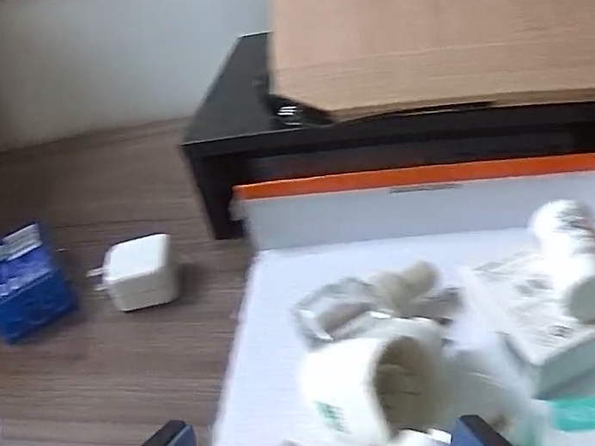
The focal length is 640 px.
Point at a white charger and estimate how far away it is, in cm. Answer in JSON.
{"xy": [137, 270], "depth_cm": 37.6}
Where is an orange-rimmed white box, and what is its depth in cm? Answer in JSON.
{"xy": [318, 231], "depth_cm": 39.3}
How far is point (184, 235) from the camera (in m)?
0.443
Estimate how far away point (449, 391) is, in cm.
25.7
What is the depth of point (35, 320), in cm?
39.0
